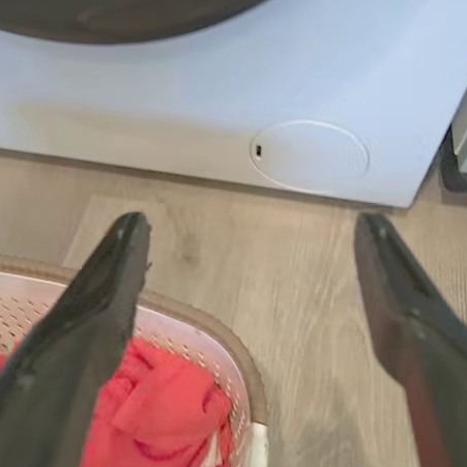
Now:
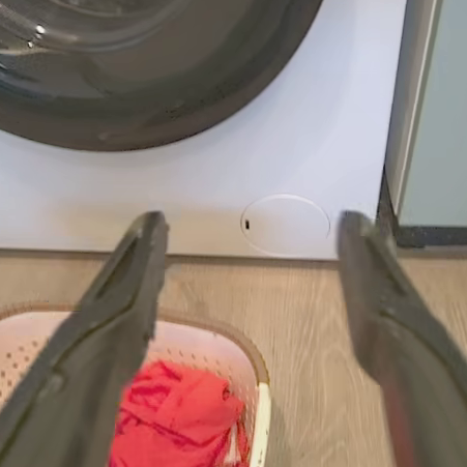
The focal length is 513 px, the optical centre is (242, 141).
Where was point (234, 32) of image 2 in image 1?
out of view
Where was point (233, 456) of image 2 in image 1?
[212, 460]
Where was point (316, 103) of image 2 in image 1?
[387, 5]
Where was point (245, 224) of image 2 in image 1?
[257, 150]
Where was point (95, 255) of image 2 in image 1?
[68, 161]
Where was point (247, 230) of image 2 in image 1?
[259, 157]
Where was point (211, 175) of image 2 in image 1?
[216, 89]
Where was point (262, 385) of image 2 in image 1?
[260, 424]
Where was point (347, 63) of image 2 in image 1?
out of view
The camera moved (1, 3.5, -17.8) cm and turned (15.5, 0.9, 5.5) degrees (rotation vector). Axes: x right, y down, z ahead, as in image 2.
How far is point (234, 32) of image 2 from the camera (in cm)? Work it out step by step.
Match in image 1: out of view, so can't triangulate
Depth by eye ≈ 45.5 cm
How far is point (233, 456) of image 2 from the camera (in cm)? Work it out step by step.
Match in image 1: (212, 460)
Lens distortion: too large to triangulate
Depth by eye ≈ 46.1 cm
